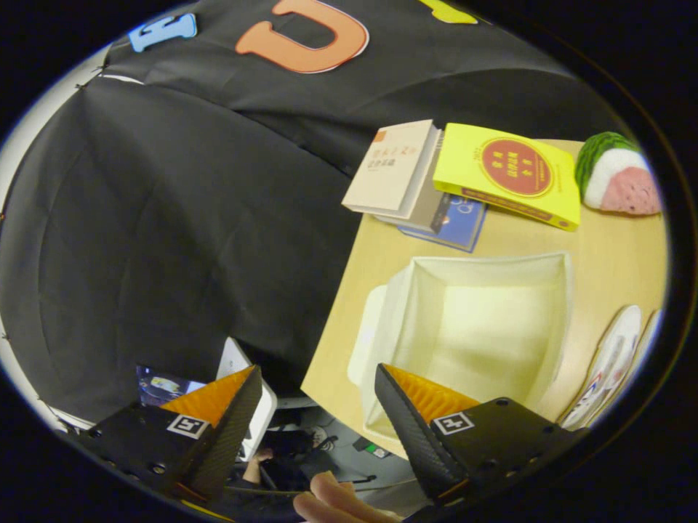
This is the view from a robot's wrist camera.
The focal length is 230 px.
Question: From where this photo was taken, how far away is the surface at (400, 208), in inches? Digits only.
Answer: 15.9

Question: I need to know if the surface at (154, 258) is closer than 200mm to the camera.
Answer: no

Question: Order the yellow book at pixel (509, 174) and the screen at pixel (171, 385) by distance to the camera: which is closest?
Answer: yellow book

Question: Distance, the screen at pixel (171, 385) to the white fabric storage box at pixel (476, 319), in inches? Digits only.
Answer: 38.0

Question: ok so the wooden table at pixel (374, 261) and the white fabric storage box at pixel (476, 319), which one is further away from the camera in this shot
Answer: wooden table

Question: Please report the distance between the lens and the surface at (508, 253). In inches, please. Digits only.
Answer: 13.6

